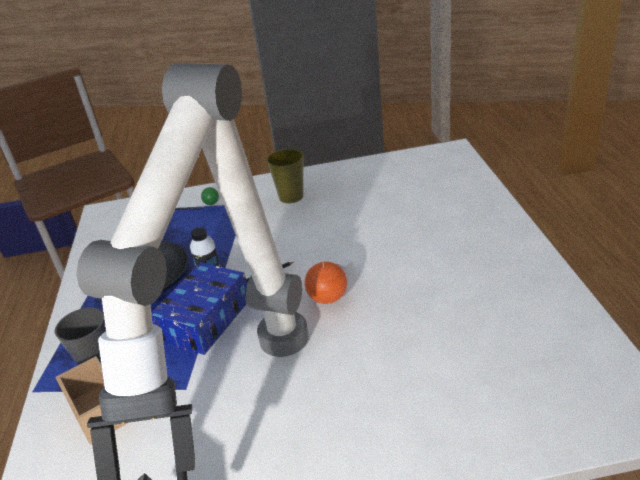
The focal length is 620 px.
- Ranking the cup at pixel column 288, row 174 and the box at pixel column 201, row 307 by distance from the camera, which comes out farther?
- the cup
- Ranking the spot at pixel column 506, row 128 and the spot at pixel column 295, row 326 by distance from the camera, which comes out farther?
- the spot at pixel column 506, row 128
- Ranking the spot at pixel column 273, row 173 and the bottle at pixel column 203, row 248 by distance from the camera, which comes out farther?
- the spot at pixel column 273, row 173
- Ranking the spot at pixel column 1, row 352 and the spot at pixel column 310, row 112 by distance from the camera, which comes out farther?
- the spot at pixel column 310, row 112
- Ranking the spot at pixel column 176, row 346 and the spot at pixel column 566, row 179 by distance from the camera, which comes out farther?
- the spot at pixel column 566, row 179
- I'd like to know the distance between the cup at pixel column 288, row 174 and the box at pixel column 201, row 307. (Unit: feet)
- Roughly 1.4 ft.
